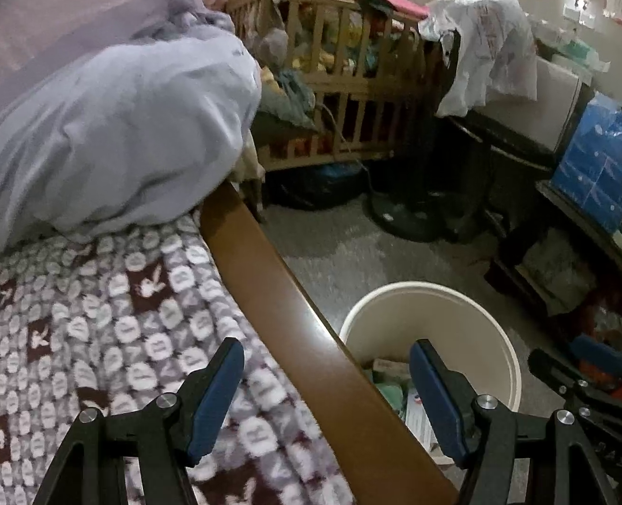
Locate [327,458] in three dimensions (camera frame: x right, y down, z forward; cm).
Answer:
(0.9, 13.6, 15.8)

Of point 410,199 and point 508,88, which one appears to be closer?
point 508,88

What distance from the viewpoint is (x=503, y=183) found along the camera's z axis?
1.064 m

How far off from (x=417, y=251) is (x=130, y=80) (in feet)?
3.377

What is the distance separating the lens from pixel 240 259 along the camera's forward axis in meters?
0.311

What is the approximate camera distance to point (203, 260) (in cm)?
29.2

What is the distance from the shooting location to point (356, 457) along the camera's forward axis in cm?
16.9

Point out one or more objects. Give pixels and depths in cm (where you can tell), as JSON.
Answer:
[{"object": "bundled lilac net", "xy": [117, 129]}, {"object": "bin", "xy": [425, 290], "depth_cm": 41.6}, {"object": "patterned brown-and-white blanket", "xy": [70, 342]}]

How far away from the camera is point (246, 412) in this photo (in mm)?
179

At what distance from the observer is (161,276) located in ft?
0.882

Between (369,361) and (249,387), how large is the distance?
375mm

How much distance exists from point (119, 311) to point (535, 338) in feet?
3.726

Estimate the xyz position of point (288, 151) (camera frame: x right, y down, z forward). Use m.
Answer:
(-0.082, -0.355, 0.983)

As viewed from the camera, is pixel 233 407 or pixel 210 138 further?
pixel 210 138

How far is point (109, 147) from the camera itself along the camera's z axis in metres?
0.236

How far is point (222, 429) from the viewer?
170 millimetres

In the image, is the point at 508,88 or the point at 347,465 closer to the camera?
the point at 347,465

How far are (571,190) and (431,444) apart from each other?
0.806 meters
